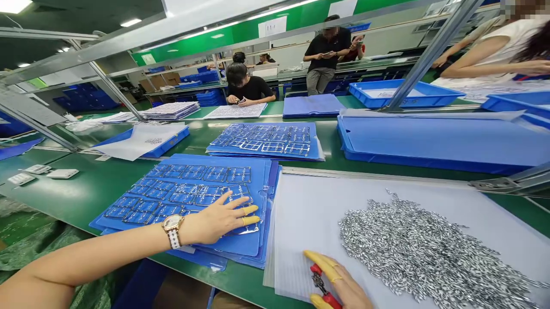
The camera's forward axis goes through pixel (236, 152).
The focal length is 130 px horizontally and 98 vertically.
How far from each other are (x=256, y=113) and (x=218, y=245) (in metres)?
1.02

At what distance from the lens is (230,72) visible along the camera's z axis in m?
0.99

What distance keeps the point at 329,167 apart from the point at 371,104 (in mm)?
703

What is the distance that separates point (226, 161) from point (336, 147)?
57.3 cm

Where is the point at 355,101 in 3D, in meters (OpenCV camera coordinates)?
(0.971, -0.547, 1.087)

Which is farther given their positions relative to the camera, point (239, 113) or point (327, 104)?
point (239, 113)

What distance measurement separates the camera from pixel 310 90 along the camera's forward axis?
7.111 ft

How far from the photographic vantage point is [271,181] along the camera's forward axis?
454 mm

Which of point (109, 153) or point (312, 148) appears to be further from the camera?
point (109, 153)

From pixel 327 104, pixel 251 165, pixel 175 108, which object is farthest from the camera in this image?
pixel 175 108

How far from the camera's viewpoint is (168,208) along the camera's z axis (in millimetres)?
403

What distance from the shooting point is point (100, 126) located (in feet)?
5.48

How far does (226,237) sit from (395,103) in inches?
46.51

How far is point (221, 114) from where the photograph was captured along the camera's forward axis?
1.19m

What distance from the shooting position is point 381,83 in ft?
3.58

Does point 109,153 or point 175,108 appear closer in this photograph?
point 109,153

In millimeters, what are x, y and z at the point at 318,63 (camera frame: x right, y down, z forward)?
(1142, -1642, 1863)

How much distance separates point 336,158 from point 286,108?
619mm

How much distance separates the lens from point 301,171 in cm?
52.3

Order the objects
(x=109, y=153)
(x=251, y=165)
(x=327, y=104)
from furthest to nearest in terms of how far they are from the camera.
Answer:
(x=327, y=104) > (x=109, y=153) > (x=251, y=165)

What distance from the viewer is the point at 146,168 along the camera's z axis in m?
0.85

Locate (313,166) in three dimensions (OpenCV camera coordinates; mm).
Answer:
(326, 77, 566)

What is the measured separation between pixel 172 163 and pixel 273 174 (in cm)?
44.2
